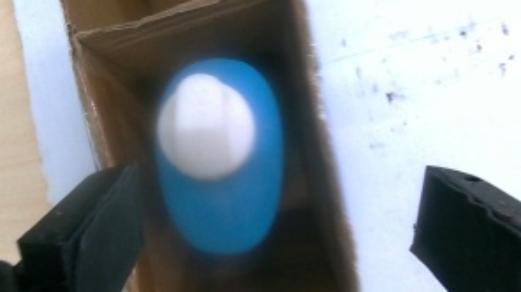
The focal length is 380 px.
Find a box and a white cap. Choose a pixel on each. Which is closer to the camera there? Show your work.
Box: at (159, 16), depth ≈ 16.1 cm
White cap: at (206, 116), depth ≈ 12.1 cm
Depths: 12.1 < 16.1
Closer: white cap
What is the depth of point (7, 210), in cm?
36.2
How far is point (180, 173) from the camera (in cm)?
13.1
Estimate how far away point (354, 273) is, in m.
0.152
